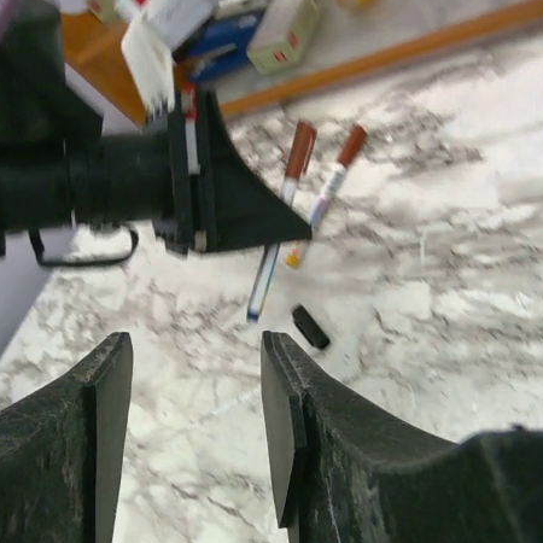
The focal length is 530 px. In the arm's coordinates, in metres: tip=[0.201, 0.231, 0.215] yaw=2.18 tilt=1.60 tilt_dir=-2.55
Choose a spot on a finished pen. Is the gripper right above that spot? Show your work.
Finished pen: pixel (305, 135)
Spot straight below the gripper: (459, 516)
Gap right in the picture ≈ 0.002 m
Gap up in the picture ≈ 0.222 m
Picture right, in the arm's axes = (cos(yaw), sin(yaw)) = (cos(2.18), sin(2.18)) = (-0.572, 0.820)
Picture up, in the arm's axes = (-sin(yaw), cos(yaw)) = (-0.820, -0.572)
Move = gap right · picture right + gap up · picture up = 0.002 · (-0.572, 0.820) + 0.222 · (-0.820, -0.572) = (-0.183, -0.125) m
Goal = tip + move = (0.201, 0.231) + (-0.183, -0.125) = (0.018, 0.106) m
Distance to move = √((-0.183)² + (-0.125)²) = 0.222 m
Lined up (within 0.02 m)? 0.222 ≥ 0.02, so no
